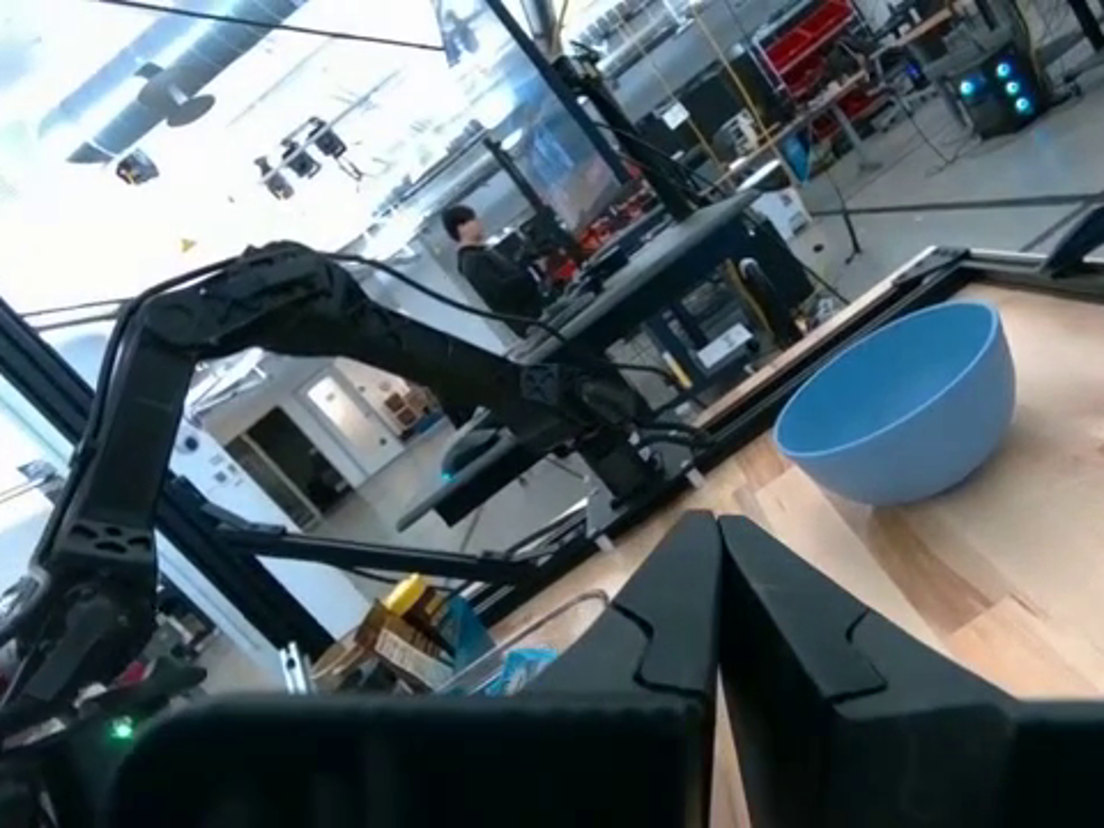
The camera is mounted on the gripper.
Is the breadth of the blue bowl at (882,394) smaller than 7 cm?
no
